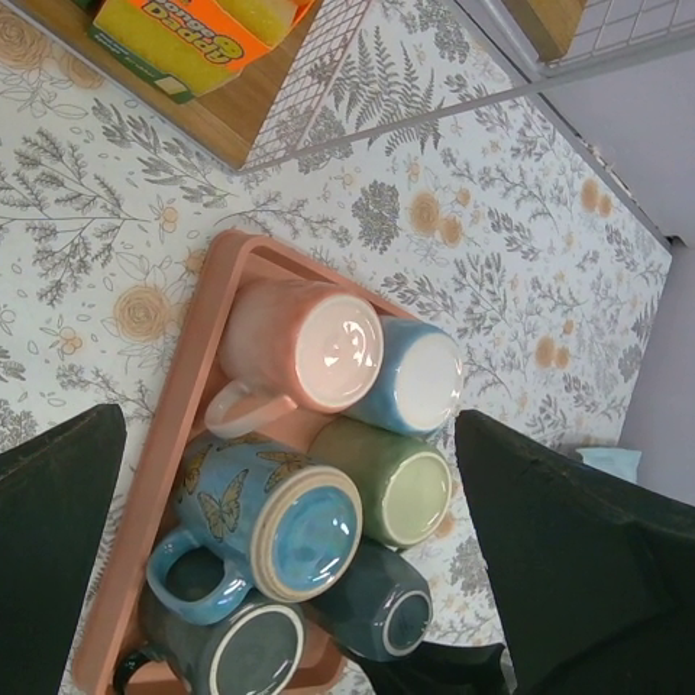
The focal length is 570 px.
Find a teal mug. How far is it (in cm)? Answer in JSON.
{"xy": [385, 614], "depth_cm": 38.1}
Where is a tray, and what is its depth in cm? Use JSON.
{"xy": [144, 500], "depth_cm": 38.8}
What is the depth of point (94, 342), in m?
0.38
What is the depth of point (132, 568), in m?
0.38
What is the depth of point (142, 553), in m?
0.38
